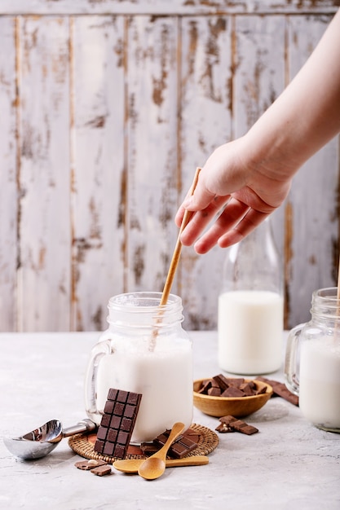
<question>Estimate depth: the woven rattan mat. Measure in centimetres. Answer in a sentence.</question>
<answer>The camera sees the woven rattan mat at a depth of 85.5 centimetres.</answer>
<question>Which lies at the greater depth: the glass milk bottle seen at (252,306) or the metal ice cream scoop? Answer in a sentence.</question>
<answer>Comparing the glass milk bottle seen at (252,306) with the metal ice cream scoop, the object at greater depth is the glass milk bottle.</answer>
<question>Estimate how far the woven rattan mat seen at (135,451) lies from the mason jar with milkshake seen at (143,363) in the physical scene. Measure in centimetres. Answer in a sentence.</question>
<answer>The real-world distance between the mason jar with milkshake seen at (143,363) and the woven rattan mat seen at (135,451) is approximately 7.6 centimetres.</answer>
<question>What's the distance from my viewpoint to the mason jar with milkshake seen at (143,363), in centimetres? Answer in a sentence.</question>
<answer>The range from the camera to the mason jar with milkshake seen at (143,363) is 85.3 centimetres.</answer>
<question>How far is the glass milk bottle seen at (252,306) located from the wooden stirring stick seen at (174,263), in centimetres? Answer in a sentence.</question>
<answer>The glass milk bottle seen at (252,306) and the wooden stirring stick seen at (174,263) sit about 24.6 centimetres from each other.</answer>
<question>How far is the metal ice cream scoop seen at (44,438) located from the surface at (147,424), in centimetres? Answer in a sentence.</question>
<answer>Between the metal ice cream scoop seen at (44,438) and the surface at (147,424), the distance is 8.9 centimetres.</answer>
